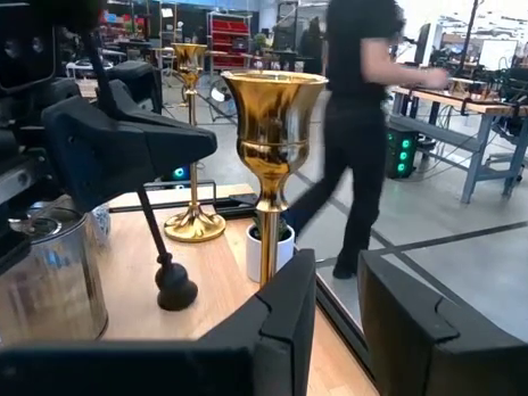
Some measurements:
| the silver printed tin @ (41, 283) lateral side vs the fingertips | left |
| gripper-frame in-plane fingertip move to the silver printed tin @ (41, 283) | left 16 centimetres, down 6 centimetres |
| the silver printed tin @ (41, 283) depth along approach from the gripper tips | 8 centimetres |
